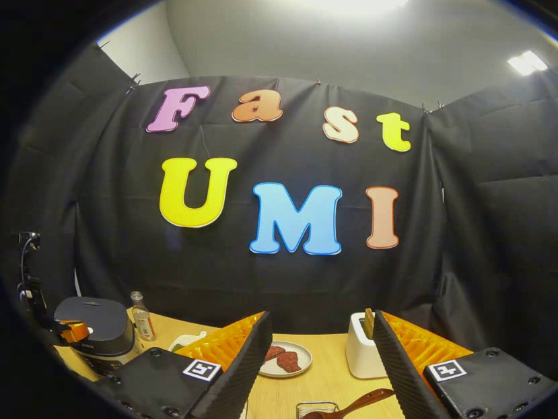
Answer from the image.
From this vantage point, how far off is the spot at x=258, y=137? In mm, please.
902 mm.

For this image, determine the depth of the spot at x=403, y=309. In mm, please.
766 mm.

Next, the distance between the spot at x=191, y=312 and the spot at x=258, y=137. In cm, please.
88.2 cm.

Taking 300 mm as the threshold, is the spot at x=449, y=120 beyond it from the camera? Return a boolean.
True

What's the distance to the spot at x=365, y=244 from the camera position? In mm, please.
831 mm.

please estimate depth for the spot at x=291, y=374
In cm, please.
40.3 cm.

